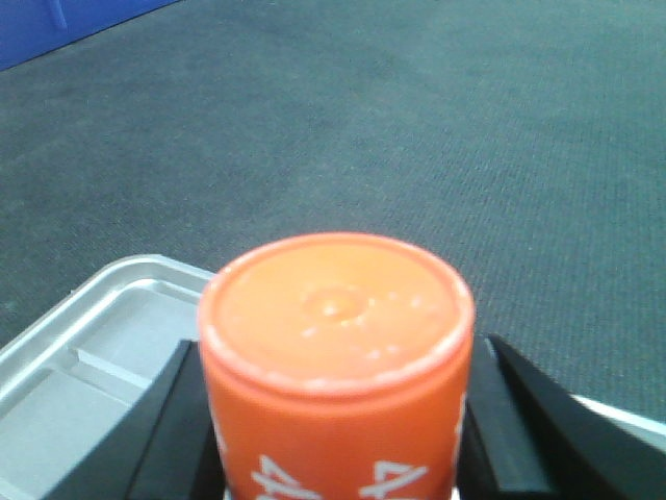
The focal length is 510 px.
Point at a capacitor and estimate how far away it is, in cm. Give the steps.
Pixel: (336, 345)
Edges: (203, 366), (469, 366)
Apparent span = 469 − 203 = 266 px
True span ≈ 3.7 cm
Depth = focal length × true span ÷ apparent span = 510 × 3.7 ÷ 266 = 7.1 cm
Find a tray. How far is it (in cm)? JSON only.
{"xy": [84, 359], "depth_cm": 17.3}
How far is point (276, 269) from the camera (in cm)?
8.6
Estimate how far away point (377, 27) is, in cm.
47.4
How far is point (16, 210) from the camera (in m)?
0.24
